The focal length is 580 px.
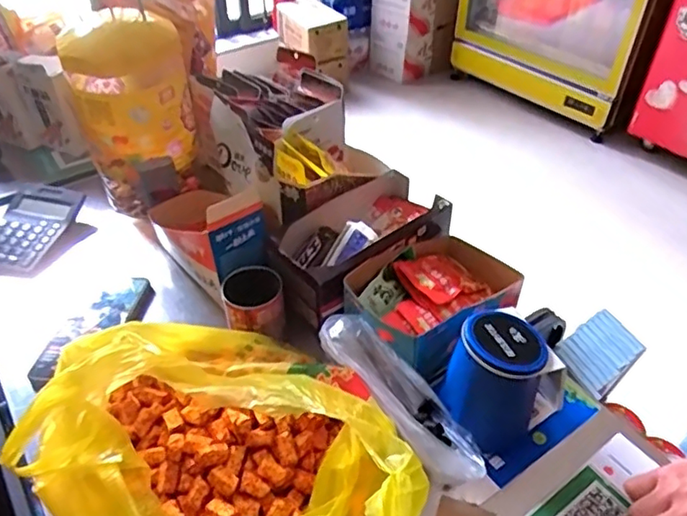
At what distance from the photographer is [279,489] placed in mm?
462

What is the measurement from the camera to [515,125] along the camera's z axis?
7.975ft

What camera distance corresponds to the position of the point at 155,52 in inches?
26.54

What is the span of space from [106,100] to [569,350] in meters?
0.586

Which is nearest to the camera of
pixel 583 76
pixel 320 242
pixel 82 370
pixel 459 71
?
pixel 82 370

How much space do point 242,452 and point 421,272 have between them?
0.930 feet

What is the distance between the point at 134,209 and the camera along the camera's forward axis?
782 millimetres

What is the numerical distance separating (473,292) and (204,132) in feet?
1.414

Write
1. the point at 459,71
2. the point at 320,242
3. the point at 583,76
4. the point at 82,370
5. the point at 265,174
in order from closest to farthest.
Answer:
1. the point at 82,370
2. the point at 265,174
3. the point at 320,242
4. the point at 583,76
5. the point at 459,71

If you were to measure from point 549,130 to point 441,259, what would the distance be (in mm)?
1886

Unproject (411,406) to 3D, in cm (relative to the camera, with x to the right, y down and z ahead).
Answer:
(6.5, 14.3, 55.7)

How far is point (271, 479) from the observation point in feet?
1.495

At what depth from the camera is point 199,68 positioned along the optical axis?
798 millimetres

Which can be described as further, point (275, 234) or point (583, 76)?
point (583, 76)

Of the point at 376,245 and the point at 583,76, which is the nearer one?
the point at 376,245

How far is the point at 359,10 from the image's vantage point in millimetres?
2333

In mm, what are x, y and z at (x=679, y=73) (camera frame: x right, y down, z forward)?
(1173, -645, 2025)

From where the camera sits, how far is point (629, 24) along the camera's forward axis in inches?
80.12

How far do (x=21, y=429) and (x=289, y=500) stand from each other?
203mm

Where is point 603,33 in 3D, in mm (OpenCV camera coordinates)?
(987, -850, 2198)

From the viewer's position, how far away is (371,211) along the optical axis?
751mm

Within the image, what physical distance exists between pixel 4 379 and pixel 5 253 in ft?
1.660
